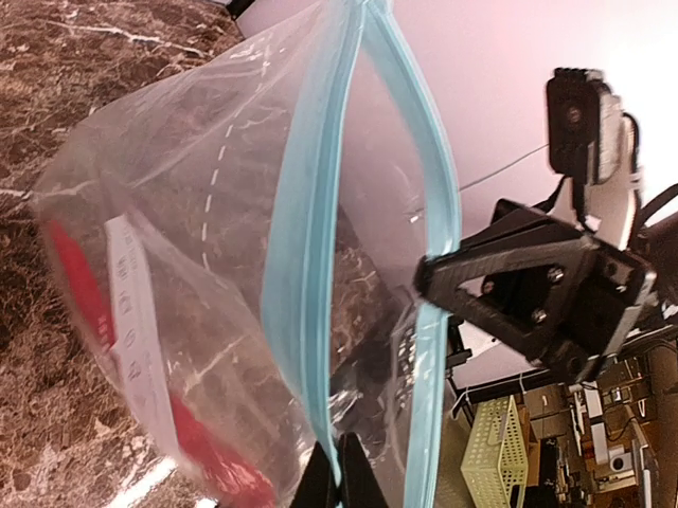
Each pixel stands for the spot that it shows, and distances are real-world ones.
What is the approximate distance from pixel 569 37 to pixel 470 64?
18.7cm

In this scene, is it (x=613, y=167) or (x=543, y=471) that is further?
(x=543, y=471)

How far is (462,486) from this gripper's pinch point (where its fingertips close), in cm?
72.0

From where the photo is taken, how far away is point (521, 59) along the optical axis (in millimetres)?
492

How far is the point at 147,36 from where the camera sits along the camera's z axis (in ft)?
1.39

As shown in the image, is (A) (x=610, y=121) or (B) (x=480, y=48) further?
(B) (x=480, y=48)

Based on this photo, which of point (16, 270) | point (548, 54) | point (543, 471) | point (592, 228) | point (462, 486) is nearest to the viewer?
point (592, 228)

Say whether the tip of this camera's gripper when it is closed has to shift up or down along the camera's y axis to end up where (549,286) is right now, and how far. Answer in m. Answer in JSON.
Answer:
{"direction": "up", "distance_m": 0.040}

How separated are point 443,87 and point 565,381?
1.860ft

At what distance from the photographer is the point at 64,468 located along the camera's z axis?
0.633 feet

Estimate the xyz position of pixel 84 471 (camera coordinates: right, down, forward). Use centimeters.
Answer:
(-19.3, 17.0, 20.4)

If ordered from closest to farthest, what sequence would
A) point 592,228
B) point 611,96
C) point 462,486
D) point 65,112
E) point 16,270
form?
1. point 611,96
2. point 592,228
3. point 16,270
4. point 65,112
5. point 462,486

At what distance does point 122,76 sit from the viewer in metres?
0.37

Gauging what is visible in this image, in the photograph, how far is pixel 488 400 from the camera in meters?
0.69

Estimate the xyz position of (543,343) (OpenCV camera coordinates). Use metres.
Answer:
(0.104, 0.043, 0.152)

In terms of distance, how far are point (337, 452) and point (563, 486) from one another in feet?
12.59

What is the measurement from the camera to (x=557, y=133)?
0.478 ft

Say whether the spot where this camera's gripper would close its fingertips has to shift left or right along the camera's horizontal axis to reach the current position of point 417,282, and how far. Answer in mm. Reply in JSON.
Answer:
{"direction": "right", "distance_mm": 32}

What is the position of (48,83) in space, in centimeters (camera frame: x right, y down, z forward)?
(-31.0, -18.9, 28.4)

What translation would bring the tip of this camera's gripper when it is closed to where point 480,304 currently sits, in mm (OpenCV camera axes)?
(62, -33, 54)

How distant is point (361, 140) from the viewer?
0.66 m

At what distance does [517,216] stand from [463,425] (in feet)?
2.29

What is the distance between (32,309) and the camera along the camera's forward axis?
22.3 centimetres

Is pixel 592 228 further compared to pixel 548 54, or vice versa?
pixel 548 54

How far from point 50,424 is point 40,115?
11.58 inches

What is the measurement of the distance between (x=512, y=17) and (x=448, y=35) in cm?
12.1

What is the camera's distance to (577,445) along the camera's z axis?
323.1cm
